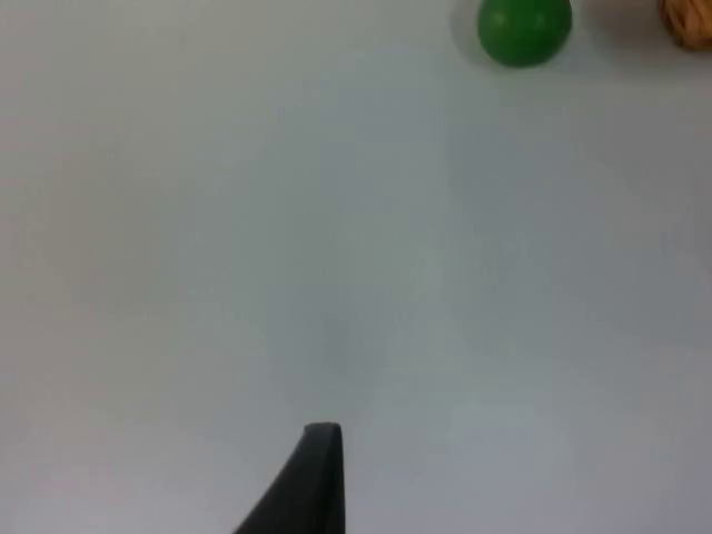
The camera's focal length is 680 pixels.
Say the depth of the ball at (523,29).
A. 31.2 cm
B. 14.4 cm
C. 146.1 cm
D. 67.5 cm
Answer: A. 31.2 cm
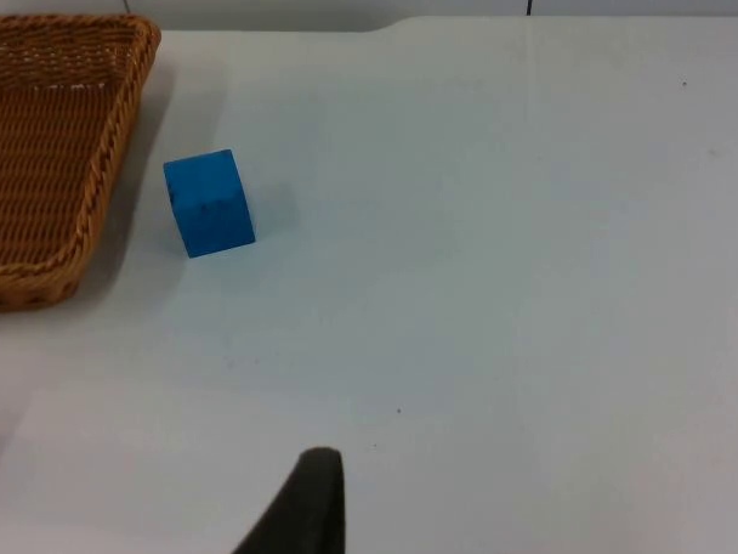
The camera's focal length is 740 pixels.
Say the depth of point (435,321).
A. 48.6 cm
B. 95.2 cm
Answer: A. 48.6 cm
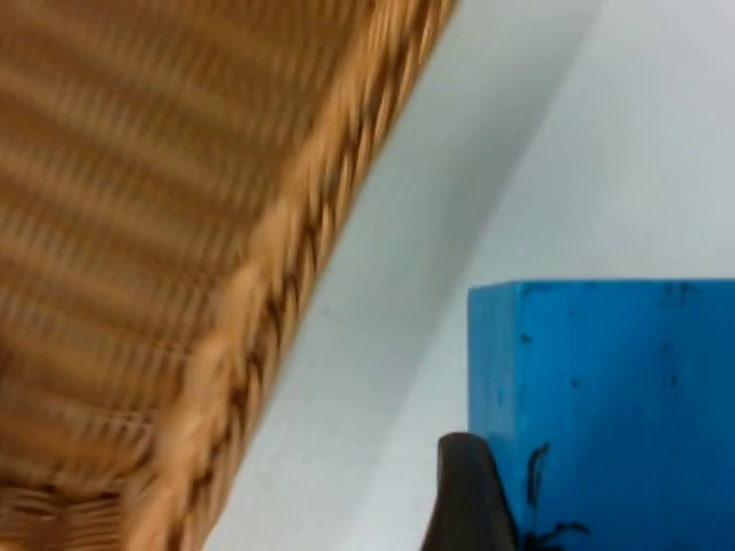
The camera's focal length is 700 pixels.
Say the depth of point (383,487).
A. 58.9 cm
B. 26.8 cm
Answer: B. 26.8 cm
